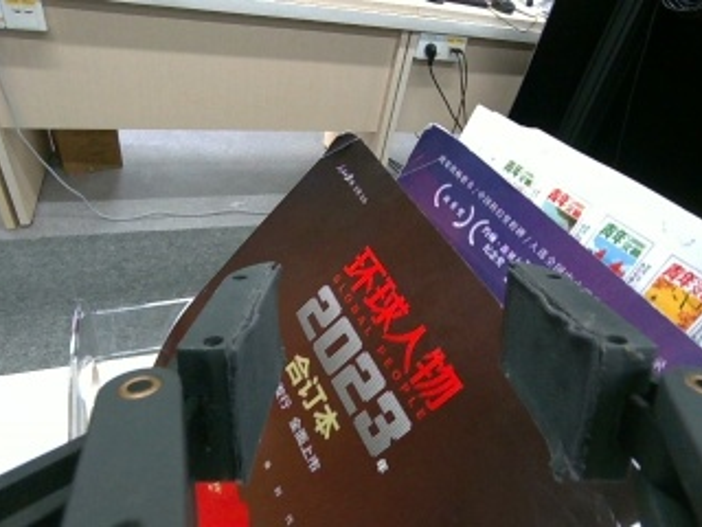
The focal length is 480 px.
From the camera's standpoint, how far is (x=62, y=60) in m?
1.215

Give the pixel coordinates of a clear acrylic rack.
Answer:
[112,330]

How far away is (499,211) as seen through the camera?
0.747 feet

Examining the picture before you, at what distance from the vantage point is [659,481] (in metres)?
0.064

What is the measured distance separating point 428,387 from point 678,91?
1.382 m

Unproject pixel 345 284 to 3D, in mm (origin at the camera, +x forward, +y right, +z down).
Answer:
(222, -3, 10)

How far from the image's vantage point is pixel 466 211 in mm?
241

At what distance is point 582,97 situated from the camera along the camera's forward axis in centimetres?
135.8

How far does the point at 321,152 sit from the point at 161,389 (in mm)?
2212

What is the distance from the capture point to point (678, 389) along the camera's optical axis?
6.4 centimetres

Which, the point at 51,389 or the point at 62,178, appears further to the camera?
the point at 62,178

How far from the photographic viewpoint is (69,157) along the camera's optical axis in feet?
5.675

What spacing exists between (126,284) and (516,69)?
1.445 metres

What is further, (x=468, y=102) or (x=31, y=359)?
(x=468, y=102)

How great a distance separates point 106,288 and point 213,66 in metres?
0.697

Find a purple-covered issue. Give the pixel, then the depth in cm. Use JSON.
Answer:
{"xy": [501, 236], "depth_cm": 22.4}

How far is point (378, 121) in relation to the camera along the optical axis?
65.05 inches

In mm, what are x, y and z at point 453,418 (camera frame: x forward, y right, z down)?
(178, 38, 58)

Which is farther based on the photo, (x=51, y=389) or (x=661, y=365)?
(x=51, y=389)
